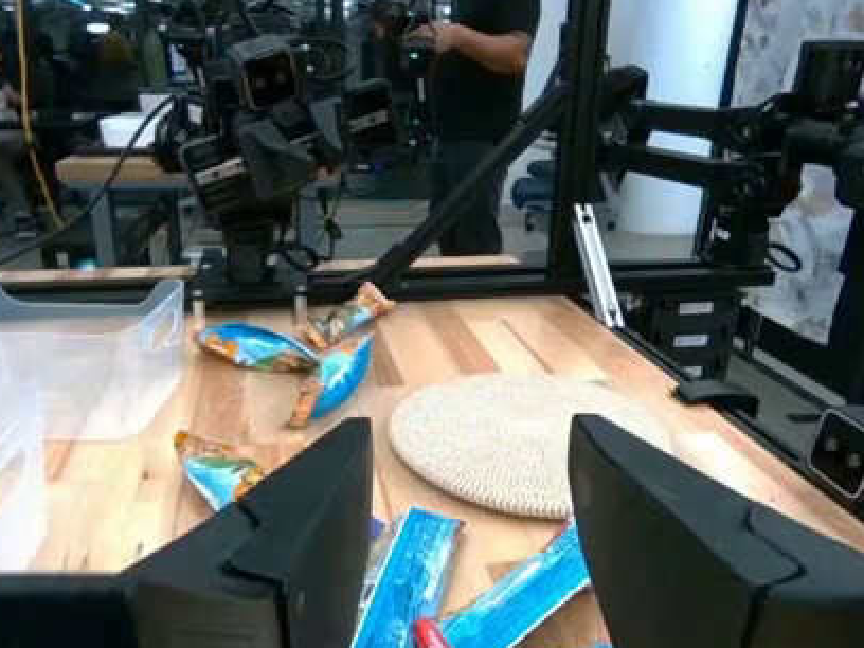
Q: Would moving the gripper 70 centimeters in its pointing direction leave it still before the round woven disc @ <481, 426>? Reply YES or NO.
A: NO
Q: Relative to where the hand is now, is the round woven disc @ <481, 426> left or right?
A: right
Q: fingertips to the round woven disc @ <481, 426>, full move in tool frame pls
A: 3.7 centimeters to the right, 17.8 centimeters down, 34.5 centimeters forward
